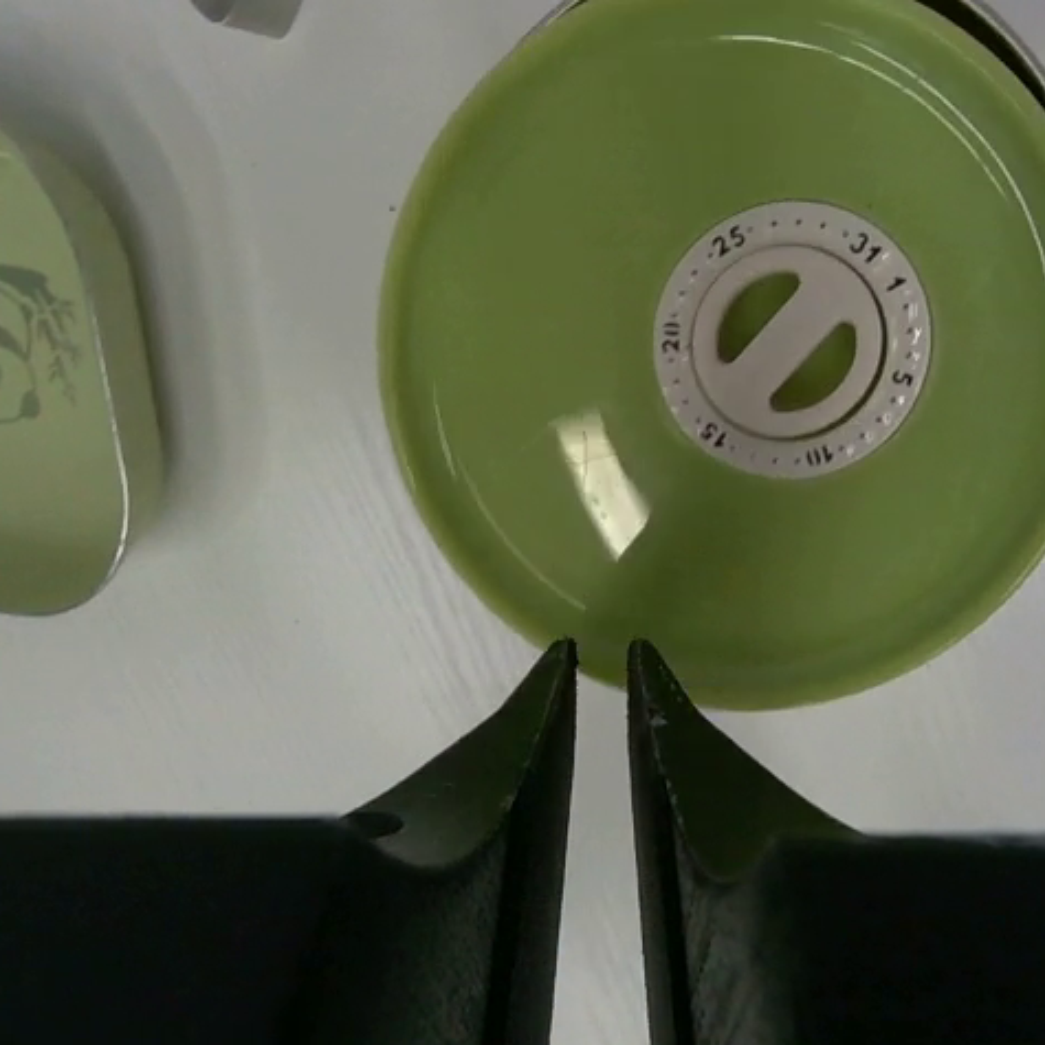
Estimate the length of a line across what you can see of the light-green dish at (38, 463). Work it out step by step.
Physical size ~ 13.0 cm
Edges: (38, 150), (38, 612)
Apparent size = 612 - 150 = 462 px
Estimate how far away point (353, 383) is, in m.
0.241
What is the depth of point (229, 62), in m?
0.219
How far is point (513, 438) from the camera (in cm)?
16.2
